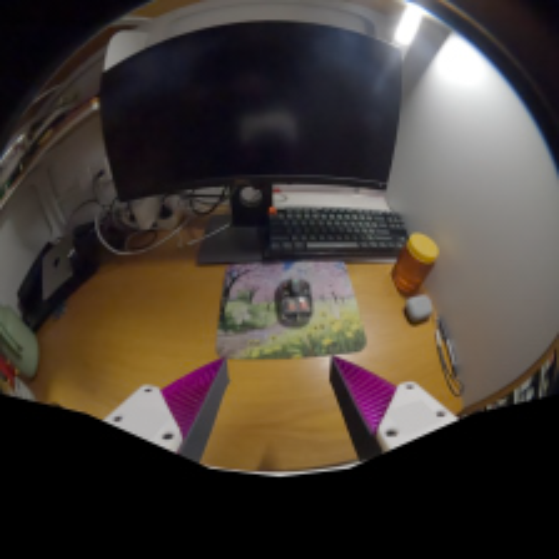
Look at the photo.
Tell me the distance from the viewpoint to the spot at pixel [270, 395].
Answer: ~310 mm
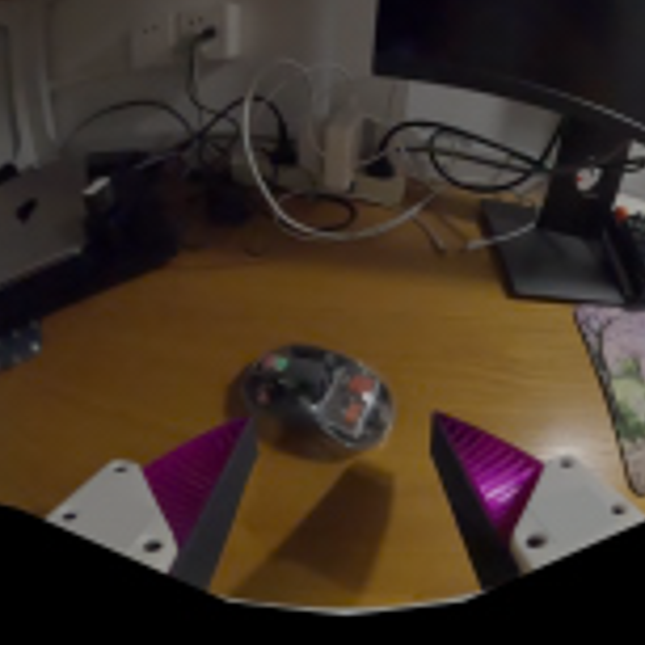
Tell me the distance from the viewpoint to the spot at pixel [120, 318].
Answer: ~296 mm
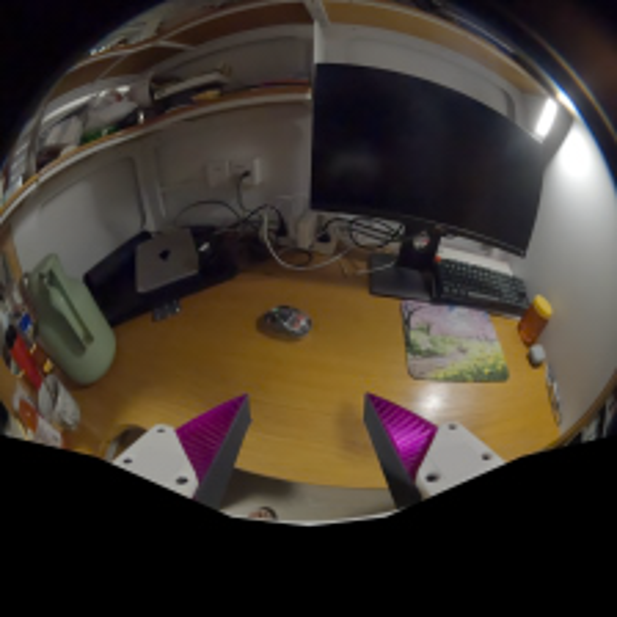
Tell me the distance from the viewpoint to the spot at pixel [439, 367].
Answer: ~404 mm
